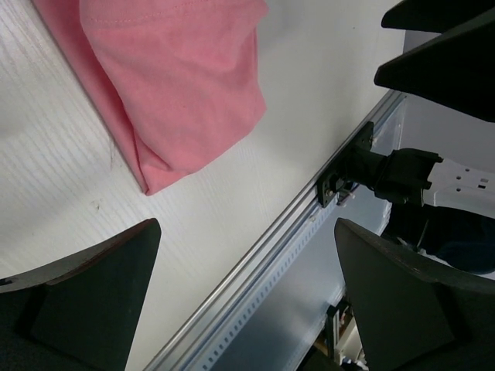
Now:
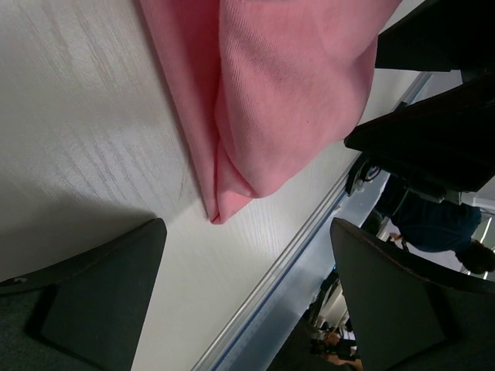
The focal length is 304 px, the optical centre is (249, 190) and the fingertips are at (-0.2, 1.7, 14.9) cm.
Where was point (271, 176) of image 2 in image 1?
[175, 151]
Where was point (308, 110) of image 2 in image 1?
[181, 98]
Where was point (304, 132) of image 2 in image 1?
[184, 114]
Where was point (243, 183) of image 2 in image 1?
[156, 157]
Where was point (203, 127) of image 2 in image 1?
[114, 112]
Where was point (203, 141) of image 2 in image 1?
[117, 123]
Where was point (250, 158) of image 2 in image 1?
[145, 132]
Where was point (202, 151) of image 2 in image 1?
[118, 131]
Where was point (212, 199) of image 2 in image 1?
[138, 172]
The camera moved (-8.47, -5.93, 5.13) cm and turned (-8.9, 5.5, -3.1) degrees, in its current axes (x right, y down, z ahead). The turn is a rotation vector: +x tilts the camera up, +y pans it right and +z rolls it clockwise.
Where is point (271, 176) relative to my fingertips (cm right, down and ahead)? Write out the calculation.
In image 1: (175, 151)
Lens distortion: small
Without the rotation = (175, 151) rotated by (8.9, -5.5, 3.1) degrees = (144, 95)
Disparity in x = 144 - 271 = -127 px
Pixels from centre = 144 - 249 = -105 px
Depth = (focal length * move right - pixels from centre * move ahead) / disparity = (304 * (-8.47) - (-105) * 5.13) / (-127) = (-2574.88 - (-538.65)) / (-127) = -2036.23 / (-127) = 16.0 cm
Right of the camera = (x - centre x) * depth / focal length = (271 - 249) * 16.0 / 304 = 1.2 cm
Down from the camera = (y - centre y) * depth / focal length = (176 - 190) * 16.0 / 304 = -0.7 cm
From the fingertips = (right, down, depth) - fingertips = (1.2, -0.7, 16.0) - (-0.2, 1.7, 14.9) = (1.4, -2.4, 1.1) cm
Between the fingers? no
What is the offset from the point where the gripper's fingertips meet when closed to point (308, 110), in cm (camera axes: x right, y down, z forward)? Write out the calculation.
In image 1: (181, 98)
Lens distortion: small
Without the rotation = (181, 98) rotated by (8.9, -5.5, 3.1) degrees = (151, 35)
Disparity in x = 151 - 308 = -157 px
Pixels from centre = 151 - 249 = -98 px
Depth = (focal length * move right - pixels from centre * move ahead) / disparity = (304 * (-8.47) - (-98) * 5.13) / (-157) = (-2574.88 - (-502.74)) / (-157) = -2072.14 / (-157) = 13.2 cm
Right of the camera = (x - centre x) * depth / focal length = (308 - 249) * 13.2 / 304 = 2.6 cm
Down from the camera = (y - centre y) * depth / focal length = (110 - 190) * 13.2 / 304 = -3.5 cm
From the fingertips = (right, down, depth) - fingertips = (2.6, -3.5, 13.2) - (-0.2, 1.7, 14.9) = (2.8, -5.2, -1.7) cm
Between the fingers? no
